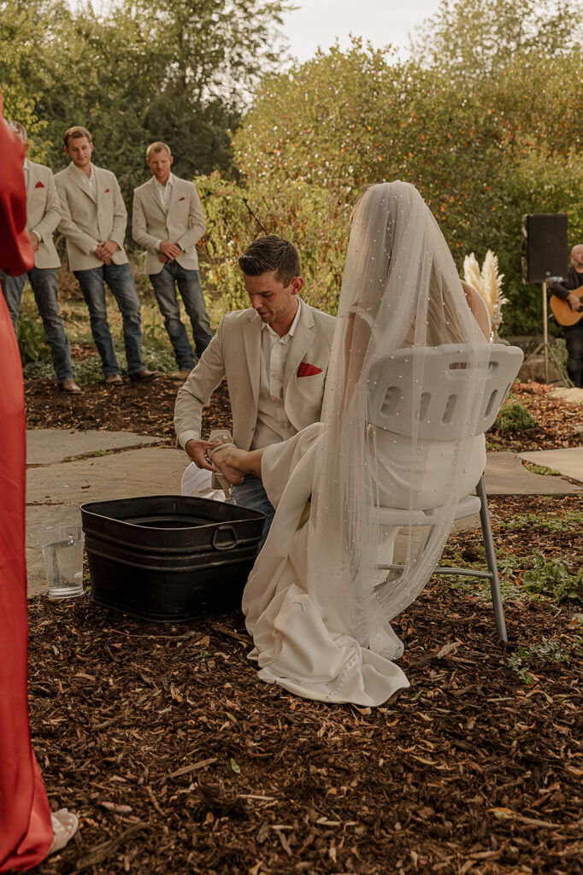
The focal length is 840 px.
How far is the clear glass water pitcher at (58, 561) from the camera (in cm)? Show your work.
Edges: (60, 523), (66, 598)
True size ~ 31.1 cm
Size in pixels = sqrt((66 - 60)**2 + (598 - 523)**2) = 75 px
Depth = focal length * true size / size in pixels = 840 * 31.1 / 75 = 348.3 cm
